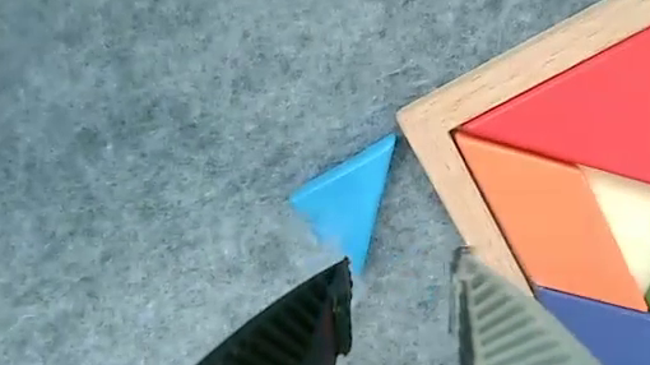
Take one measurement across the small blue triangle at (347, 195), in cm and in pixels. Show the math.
True size ≈ 2.2 cm
Edges: (305, 184), (378, 204)
Size in the image = √((378 - 305)² + (204 - 184)²) = 76 px
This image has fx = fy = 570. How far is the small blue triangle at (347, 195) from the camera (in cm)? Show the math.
Depth = focal length × true size / size in the image = 570 × 2.2 / 76 = 16.5 cm
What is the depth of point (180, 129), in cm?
16.2
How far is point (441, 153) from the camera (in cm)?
15.2
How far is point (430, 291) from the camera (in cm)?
17.7
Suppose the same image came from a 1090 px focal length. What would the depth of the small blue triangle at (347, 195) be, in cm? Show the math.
Depth = focal length × true size / size in the image = 1090 × 2.2 / 76 = 31.6 cm
